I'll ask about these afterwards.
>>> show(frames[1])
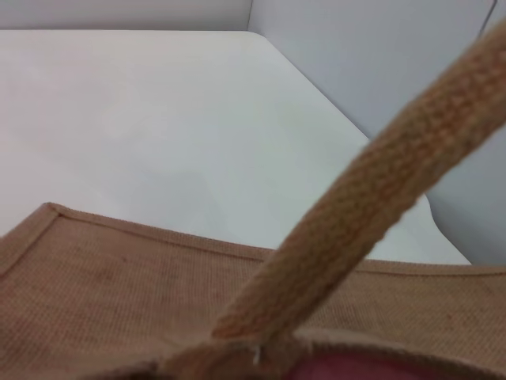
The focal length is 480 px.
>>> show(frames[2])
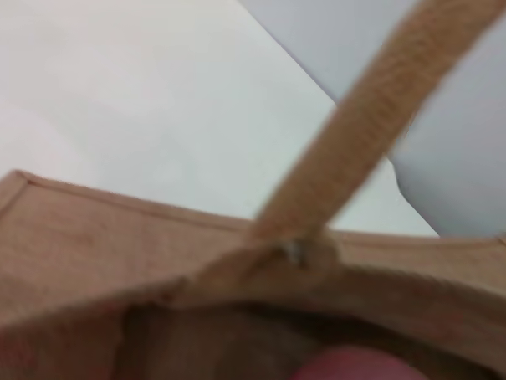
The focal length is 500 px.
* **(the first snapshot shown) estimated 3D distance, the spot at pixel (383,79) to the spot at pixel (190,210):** 26.9 cm
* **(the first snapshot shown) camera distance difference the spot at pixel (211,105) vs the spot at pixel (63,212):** 18.0 cm
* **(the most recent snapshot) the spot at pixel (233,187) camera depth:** 40.4 cm
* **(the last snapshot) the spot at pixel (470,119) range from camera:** 42.2 cm
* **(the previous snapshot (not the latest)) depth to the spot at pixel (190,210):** 39.1 cm
